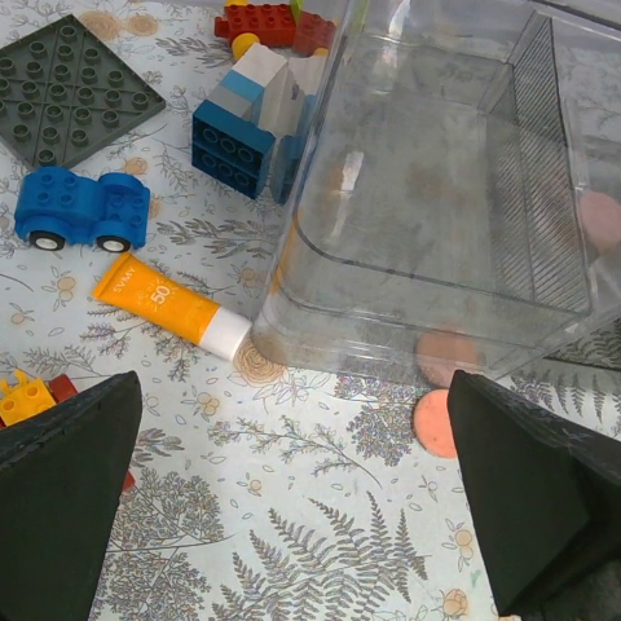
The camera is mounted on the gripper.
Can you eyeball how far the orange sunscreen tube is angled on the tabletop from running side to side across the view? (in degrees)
26 degrees.
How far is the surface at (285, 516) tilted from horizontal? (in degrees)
0 degrees.
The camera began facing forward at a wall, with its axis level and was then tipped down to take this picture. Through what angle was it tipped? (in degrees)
65 degrees.
